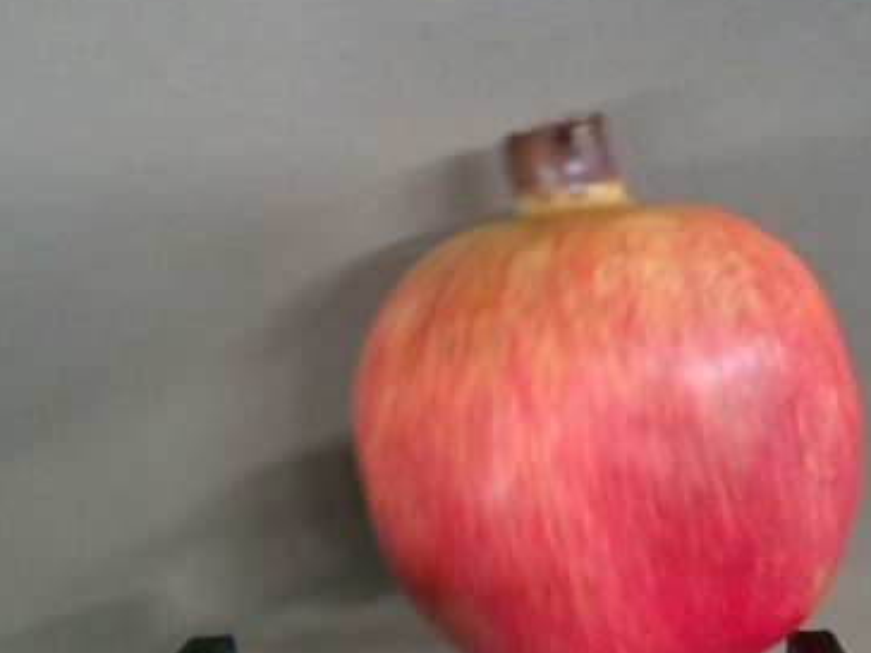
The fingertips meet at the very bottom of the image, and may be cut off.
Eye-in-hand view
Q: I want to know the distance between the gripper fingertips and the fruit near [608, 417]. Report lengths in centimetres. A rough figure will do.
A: 6 centimetres
